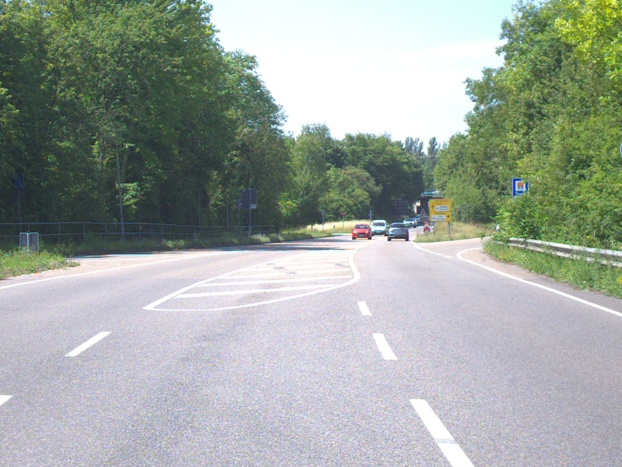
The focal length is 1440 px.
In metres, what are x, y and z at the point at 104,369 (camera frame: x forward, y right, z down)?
(13.12, -1.89, 1.23)

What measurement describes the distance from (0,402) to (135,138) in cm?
5918

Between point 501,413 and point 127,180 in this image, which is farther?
point 127,180

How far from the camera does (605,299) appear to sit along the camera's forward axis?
24.2 metres

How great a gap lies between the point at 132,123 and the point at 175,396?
2336 inches

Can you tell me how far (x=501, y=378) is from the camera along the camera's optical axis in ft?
41.8

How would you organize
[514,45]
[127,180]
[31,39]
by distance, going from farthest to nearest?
1. [127,180]
2. [514,45]
3. [31,39]

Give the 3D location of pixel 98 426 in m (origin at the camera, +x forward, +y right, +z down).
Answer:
(9.59, -1.42, 1.28)

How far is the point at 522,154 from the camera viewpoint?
206 ft

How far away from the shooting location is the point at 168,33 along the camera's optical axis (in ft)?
223

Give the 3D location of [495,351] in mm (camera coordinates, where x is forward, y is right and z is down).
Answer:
(15340, 1963, 1242)

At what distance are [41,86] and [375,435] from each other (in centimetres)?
5221

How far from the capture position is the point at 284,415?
10.4 metres

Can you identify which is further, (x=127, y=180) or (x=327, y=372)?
(x=127, y=180)

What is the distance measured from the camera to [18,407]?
34.7 feet

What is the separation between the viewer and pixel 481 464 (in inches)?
335

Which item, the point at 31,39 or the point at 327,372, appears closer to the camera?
the point at 327,372

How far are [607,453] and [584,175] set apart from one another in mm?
30499

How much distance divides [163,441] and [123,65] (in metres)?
60.2

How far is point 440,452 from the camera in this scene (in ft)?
29.0

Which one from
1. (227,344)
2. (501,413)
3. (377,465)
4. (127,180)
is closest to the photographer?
(377,465)

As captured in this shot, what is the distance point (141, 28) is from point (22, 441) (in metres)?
59.7

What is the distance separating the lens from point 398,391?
463 inches
